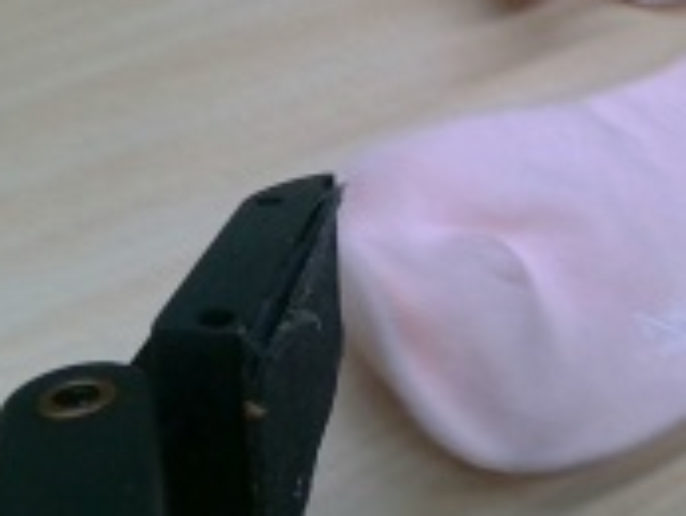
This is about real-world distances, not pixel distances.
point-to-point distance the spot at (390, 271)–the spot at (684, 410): 0.062 m.
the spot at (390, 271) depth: 0.165 m.
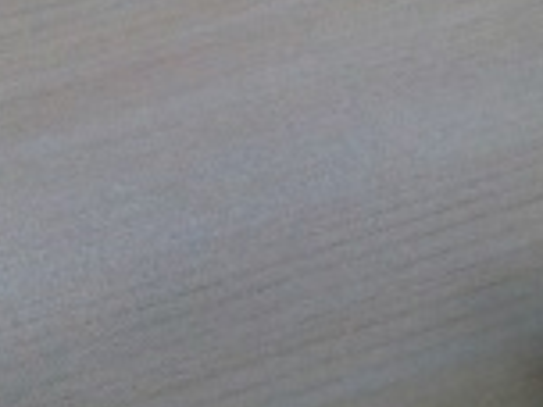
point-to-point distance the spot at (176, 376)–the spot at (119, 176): 0.032 m.
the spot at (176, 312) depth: 0.108 m.
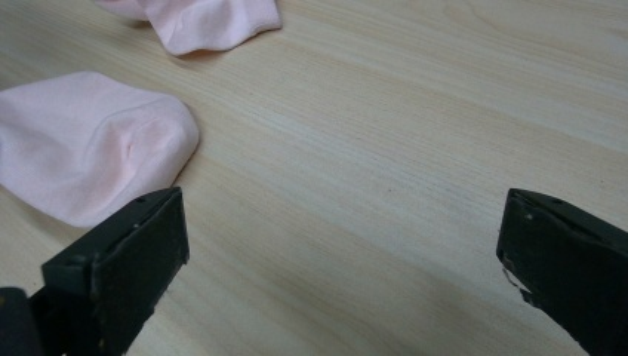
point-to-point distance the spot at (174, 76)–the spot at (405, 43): 0.129 m.
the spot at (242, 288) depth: 0.127 m.
